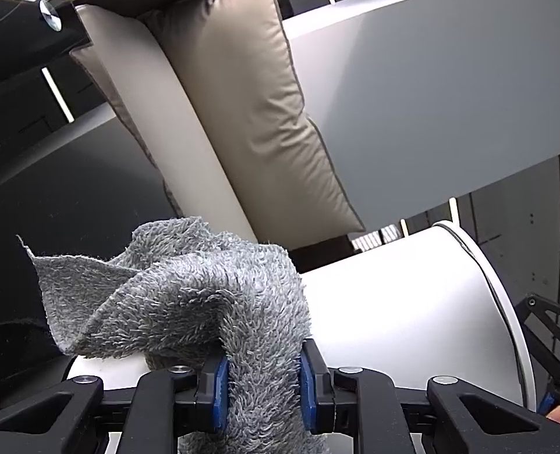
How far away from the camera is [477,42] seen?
1.580m

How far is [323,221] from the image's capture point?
1526mm

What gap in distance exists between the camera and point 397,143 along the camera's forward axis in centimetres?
176.1

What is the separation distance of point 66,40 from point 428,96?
1589 mm

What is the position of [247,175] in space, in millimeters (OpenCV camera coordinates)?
(-104, -164, 1361)

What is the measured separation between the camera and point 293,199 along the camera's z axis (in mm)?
1441

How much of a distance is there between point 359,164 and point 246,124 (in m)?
0.672

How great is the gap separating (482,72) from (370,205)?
2.577 ft

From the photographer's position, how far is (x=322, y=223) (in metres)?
1.530

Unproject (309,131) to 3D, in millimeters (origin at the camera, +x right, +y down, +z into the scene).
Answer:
(98, -321, 1421)

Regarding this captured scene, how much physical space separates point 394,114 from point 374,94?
12.5 cm

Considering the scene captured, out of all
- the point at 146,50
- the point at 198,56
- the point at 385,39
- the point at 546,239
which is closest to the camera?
the point at 146,50

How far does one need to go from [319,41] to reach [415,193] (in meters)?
0.800

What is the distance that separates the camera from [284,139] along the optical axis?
53.06 inches

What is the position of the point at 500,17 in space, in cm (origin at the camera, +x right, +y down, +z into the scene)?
(94.8, -91.0, 152.9)

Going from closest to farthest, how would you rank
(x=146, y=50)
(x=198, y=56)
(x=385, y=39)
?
1. (x=146, y=50)
2. (x=198, y=56)
3. (x=385, y=39)

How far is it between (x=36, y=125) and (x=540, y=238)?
6.001 m

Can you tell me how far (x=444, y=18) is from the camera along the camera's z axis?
5.003 ft

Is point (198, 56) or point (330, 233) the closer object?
point (198, 56)

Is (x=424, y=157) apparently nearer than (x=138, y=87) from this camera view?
No

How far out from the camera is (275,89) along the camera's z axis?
1.273m

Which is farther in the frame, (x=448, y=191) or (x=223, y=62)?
(x=448, y=191)

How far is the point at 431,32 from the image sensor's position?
1551 mm
